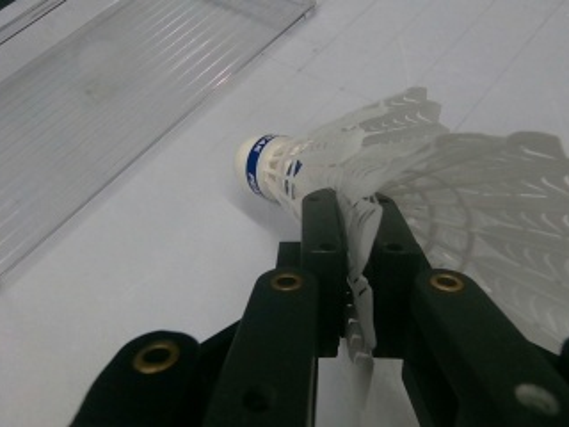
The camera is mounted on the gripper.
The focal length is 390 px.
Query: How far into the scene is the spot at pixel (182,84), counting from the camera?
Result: 8.8 inches.
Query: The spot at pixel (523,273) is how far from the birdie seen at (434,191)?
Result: 1.5 inches.
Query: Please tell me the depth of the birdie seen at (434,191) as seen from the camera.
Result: 5.3 inches.
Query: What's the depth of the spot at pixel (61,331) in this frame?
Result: 6.3 inches.
